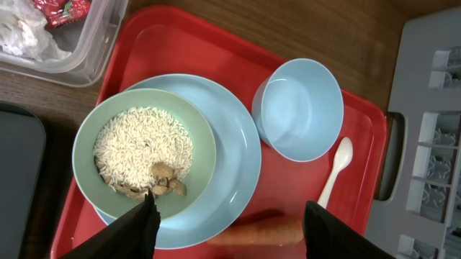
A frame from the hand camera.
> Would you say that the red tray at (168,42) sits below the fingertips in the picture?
No.
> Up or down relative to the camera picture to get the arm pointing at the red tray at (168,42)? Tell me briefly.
Go up.
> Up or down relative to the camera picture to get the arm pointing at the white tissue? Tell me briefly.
Go up.
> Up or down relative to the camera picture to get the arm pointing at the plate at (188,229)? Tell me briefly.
Go down.
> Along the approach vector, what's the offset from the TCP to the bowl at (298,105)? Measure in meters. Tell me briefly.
Approximately 0.232 meters.
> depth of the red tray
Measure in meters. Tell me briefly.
The camera is 0.252 meters from the red tray.
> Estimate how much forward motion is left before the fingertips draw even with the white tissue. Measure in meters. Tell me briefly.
Roughly 0.126 meters ahead of the tips.
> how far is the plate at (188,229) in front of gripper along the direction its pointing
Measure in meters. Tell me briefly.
0.116 meters more.
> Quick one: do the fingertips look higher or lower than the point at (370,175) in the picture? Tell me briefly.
The fingertips are lower in the picture.
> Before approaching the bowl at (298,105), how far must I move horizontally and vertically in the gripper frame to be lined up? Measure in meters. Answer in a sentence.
The gripper should go 0.093 meters to the right and 0.038 meters down.
